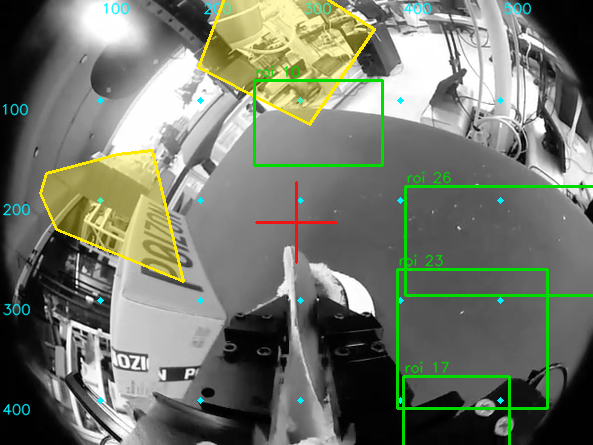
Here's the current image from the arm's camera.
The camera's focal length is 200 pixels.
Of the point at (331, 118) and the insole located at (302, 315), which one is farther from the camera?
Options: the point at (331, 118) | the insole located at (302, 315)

the point at (331, 118)

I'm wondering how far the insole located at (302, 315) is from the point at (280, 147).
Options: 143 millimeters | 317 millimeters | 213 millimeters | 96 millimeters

317 millimeters

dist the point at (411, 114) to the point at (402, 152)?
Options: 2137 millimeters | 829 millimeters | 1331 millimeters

1331 millimeters

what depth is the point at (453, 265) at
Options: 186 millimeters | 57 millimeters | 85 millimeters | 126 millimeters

126 millimeters

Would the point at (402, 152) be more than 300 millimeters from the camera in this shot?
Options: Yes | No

No

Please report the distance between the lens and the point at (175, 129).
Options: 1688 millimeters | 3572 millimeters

3572 millimeters

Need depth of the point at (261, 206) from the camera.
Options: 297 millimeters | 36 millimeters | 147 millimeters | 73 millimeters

297 millimeters

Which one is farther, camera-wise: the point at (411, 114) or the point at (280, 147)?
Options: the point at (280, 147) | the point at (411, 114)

the point at (411, 114)

